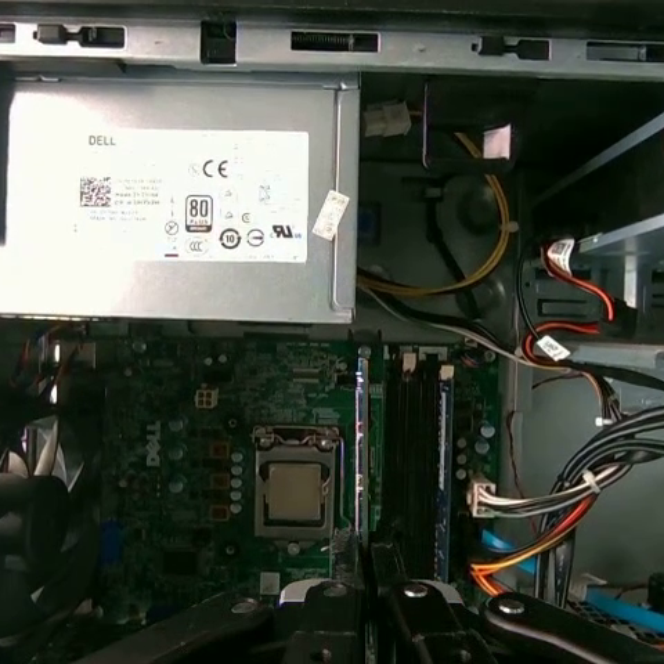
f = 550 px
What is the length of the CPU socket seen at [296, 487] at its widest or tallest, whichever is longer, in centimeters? 6.6
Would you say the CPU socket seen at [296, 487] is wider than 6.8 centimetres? no
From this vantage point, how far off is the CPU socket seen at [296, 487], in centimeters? 31.5
